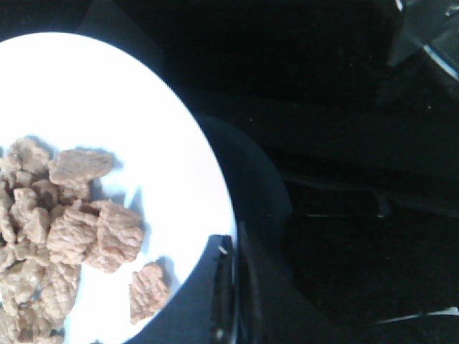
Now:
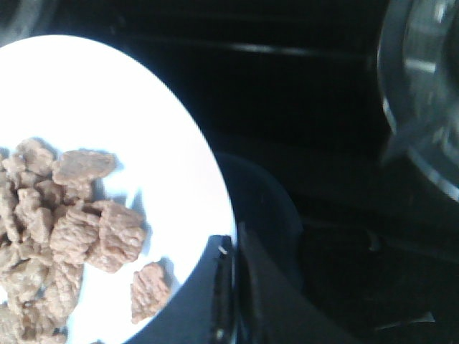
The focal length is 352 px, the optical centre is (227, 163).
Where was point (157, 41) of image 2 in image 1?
out of view
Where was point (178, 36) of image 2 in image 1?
out of view
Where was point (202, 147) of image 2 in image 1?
moved
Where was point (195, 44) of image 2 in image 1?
out of view
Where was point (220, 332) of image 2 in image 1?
on the gripper
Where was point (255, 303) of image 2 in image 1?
on the gripper
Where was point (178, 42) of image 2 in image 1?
out of view
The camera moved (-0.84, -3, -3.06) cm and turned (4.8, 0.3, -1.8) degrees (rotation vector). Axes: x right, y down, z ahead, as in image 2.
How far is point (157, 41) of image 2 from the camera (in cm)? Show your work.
Match in image 1: out of view, so can't triangulate
Depth by eye ~ 25.9 cm
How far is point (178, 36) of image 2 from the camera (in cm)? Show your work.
Match in image 1: out of view, so can't triangulate
Depth by eye ~ 25.5 cm
